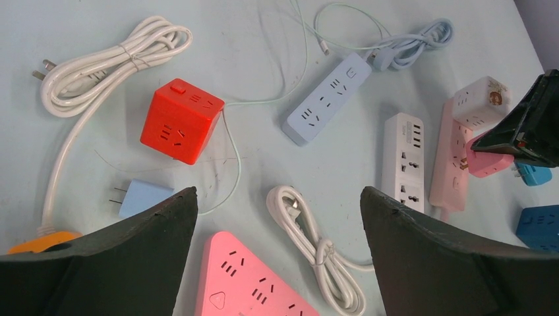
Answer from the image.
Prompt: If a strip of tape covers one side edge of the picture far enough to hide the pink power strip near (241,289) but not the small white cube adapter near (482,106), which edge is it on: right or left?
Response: Left

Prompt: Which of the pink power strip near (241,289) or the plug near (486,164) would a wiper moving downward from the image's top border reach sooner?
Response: The plug

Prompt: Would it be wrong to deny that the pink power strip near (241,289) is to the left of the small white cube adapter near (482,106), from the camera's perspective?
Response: Yes

